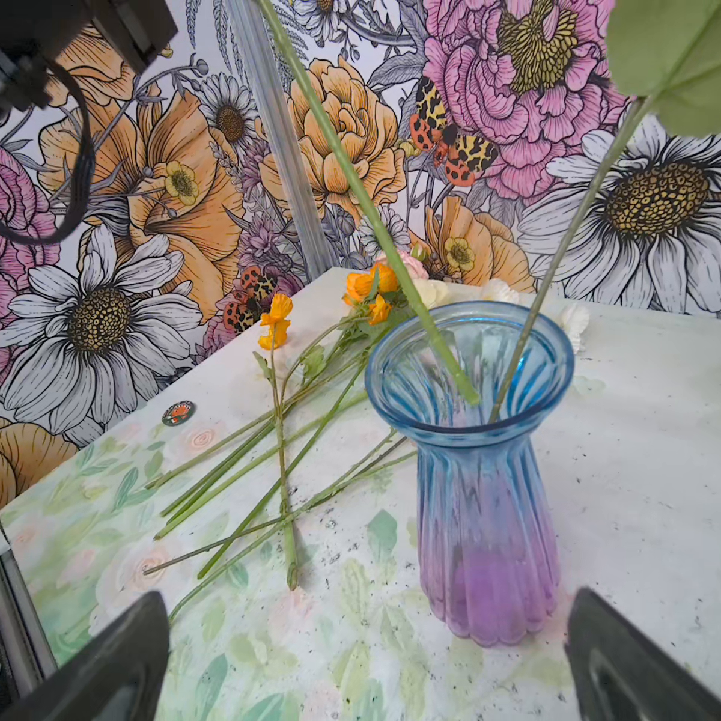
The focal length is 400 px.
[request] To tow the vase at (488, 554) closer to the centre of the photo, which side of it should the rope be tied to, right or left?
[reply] left
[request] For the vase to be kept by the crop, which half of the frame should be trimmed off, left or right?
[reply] left
